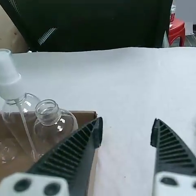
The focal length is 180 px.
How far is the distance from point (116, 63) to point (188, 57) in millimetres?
172

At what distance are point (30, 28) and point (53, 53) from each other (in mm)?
166

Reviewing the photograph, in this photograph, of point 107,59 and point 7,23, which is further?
point 7,23

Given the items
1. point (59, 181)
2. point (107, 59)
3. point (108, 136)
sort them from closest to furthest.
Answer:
1. point (59, 181)
2. point (108, 136)
3. point (107, 59)

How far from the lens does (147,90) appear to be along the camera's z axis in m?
0.350

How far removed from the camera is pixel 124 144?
26.5 centimetres

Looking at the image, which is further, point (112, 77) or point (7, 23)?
point (7, 23)

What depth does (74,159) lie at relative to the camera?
0.097 meters

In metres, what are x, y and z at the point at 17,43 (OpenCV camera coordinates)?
(-0.574, -0.388, 1.382)

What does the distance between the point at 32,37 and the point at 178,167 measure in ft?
2.088

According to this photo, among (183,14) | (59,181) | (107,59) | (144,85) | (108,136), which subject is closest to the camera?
(59,181)

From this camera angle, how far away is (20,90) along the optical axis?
18.0 cm

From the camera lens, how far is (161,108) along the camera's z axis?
0.310m

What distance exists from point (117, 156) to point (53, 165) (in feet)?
0.575

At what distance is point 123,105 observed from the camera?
32.7 cm

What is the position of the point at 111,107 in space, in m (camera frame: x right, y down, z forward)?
(0.024, 0.018, 0.325)

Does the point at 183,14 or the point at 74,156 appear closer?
the point at 74,156

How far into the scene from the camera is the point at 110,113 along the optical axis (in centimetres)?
31.6

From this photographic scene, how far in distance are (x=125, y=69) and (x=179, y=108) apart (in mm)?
158

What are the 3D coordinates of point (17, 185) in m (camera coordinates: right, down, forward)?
(-0.031, 0.034, 0.075)

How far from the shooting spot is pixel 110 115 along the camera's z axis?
0.312 meters

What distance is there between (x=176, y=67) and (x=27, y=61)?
1.199 feet

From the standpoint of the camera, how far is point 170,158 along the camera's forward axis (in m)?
0.090
